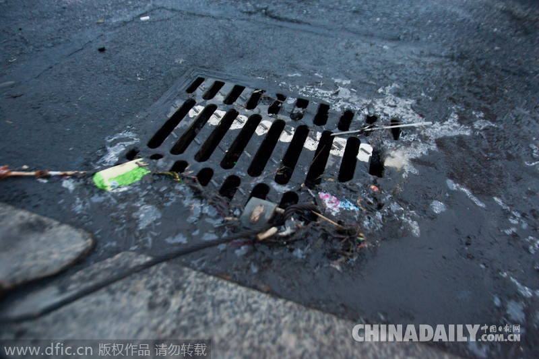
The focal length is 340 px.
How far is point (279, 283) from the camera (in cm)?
47.7
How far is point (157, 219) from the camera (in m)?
0.535
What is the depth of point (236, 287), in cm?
47.0
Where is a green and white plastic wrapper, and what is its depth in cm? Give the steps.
Position in the image: (120, 175)
Edge pixels: (93, 182), (145, 168)
Size in pixels = √((145 − 93)² + (182 − 168)²) = 54 px
Actual size ≈ 9.5 cm
Distance = focal length × actual size / size in pixels = 340 × 9.5 / 54 = 59.8 cm
